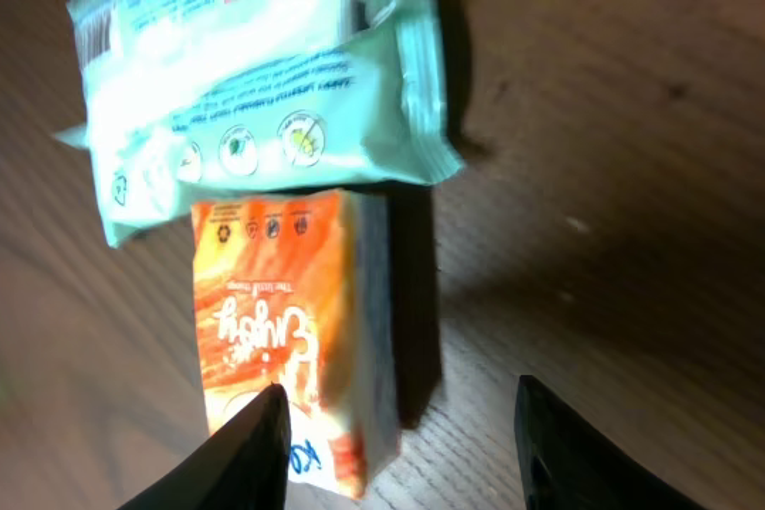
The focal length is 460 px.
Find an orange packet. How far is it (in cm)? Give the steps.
Location: (290, 257)
Endpoints: (287, 199), (303, 481)
Size in pixels = √((303 - 287)² + (481 - 199)²) = 282 px
Real size ≈ 6.8 cm
Distance from the camera = focal length × real size / size in pixels = 460 × 6.8 / 282 = 11.1 cm
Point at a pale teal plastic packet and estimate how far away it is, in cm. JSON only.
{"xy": [256, 98], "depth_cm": 11.0}
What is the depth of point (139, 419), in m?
0.177
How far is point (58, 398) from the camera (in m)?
0.194
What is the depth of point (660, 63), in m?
0.101
